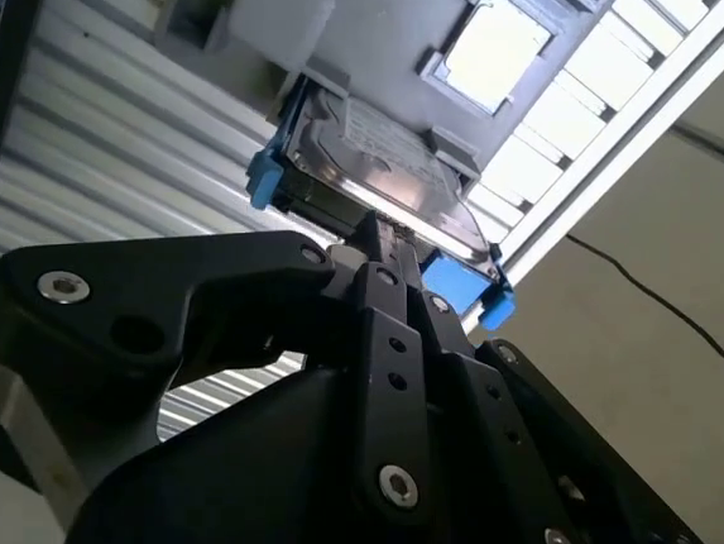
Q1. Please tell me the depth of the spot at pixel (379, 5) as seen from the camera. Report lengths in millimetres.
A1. The spot at pixel (379, 5) has a depth from the camera of 276 millimetres.

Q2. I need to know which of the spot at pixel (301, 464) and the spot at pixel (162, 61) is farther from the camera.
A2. Between the spot at pixel (301, 464) and the spot at pixel (162, 61), the object deeper in the scene is the spot at pixel (162, 61).

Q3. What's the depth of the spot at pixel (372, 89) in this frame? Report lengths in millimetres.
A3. The estimated depth of the spot at pixel (372, 89) from the camera is 302 millimetres.

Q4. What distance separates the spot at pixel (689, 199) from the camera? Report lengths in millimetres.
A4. The spot at pixel (689, 199) appears at a camera distance of 1132 millimetres.

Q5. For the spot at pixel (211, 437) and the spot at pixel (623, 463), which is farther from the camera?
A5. Seen from the camera, of the spot at pixel (211, 437) and the spot at pixel (623, 463) the further one is the spot at pixel (623, 463).

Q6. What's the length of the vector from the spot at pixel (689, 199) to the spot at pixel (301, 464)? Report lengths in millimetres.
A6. A straight line from the spot at pixel (689, 199) to the spot at pixel (301, 464) would be 1319 millimetres long.

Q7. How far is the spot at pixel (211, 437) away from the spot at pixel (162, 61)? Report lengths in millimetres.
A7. The direct distance between the spot at pixel (211, 437) and the spot at pixel (162, 61) works out to 294 millimetres.

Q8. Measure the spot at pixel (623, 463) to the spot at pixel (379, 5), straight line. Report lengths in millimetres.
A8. distance from the spot at pixel (623, 463) to the spot at pixel (379, 5) is roughly 262 millimetres

